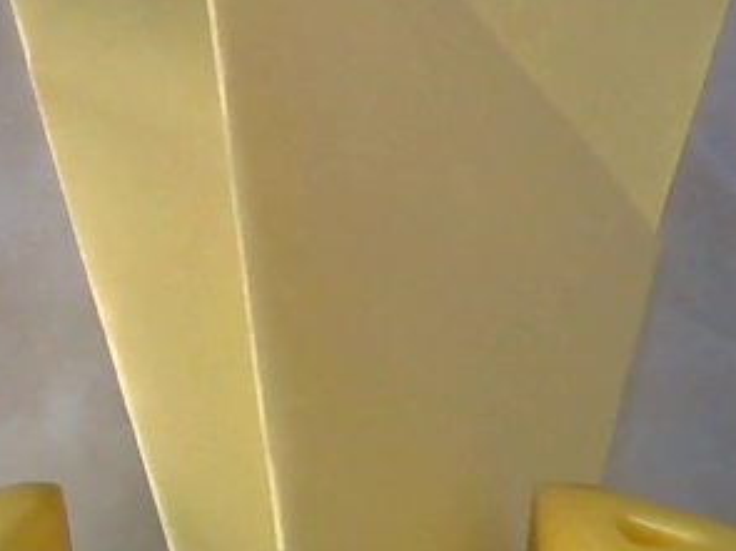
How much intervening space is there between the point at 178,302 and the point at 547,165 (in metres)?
0.05

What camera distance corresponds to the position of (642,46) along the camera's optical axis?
14.6 cm

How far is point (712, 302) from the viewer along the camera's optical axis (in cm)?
13.5

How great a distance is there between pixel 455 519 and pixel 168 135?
0.06 metres

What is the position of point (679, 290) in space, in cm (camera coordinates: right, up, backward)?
(4.1, -0.2, -13.5)

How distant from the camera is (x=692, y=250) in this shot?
13.7 cm

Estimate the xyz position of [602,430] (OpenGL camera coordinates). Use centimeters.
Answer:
(2.8, -1.8, -12.4)

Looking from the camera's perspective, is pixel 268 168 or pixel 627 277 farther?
pixel 627 277

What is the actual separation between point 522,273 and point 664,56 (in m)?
0.05

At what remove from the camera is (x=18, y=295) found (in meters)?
0.12

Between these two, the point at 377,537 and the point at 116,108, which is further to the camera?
the point at 116,108

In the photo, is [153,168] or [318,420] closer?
[318,420]

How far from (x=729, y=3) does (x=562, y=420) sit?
0.08 meters

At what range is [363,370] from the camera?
3.94 inches

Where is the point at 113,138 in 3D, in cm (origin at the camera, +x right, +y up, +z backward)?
(-3.3, 1.8, -12.5)

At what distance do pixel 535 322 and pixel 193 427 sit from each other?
4.2cm

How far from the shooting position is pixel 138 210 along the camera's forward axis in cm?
12.2

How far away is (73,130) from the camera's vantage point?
0.12 meters

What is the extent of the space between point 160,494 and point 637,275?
6.7 centimetres

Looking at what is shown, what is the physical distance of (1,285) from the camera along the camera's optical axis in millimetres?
115

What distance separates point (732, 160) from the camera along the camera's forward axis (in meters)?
0.14
